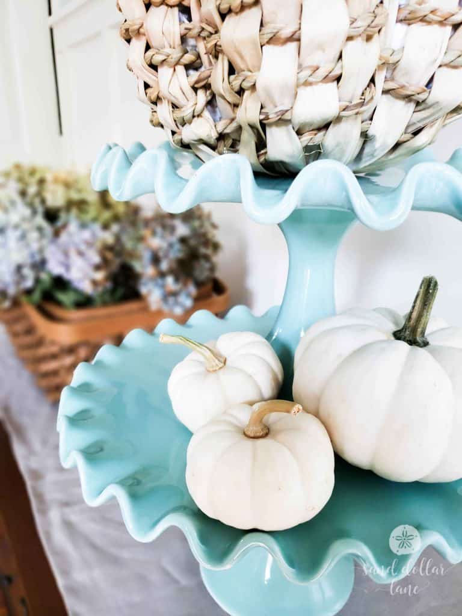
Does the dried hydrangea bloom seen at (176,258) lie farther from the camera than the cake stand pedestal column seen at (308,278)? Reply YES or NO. YES.
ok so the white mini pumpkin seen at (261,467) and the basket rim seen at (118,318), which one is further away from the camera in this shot The basket rim.
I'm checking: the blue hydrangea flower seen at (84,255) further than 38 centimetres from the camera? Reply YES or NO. YES.
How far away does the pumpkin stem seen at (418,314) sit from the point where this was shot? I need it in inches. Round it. 15 inches.
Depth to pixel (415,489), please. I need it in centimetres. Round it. 37 centimetres.
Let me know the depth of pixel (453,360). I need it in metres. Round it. 0.36 metres.
